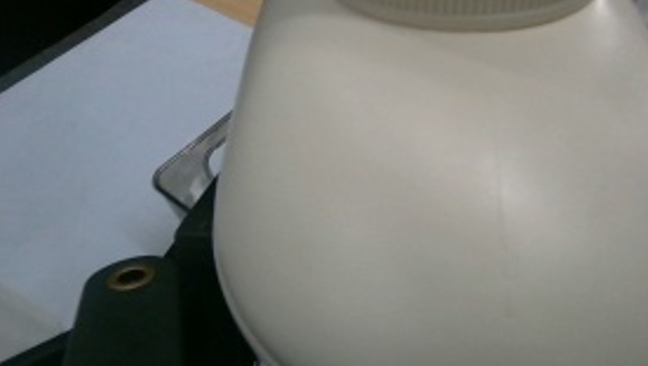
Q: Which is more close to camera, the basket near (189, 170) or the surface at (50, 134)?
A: basket near (189, 170)
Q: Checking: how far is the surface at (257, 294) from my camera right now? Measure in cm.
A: 6.5
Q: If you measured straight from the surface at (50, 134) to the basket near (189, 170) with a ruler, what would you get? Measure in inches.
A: 7.6
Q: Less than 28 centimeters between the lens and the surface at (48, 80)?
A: No
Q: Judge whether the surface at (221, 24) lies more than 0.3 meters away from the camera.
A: Yes
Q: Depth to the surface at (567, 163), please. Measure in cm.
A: 5.9
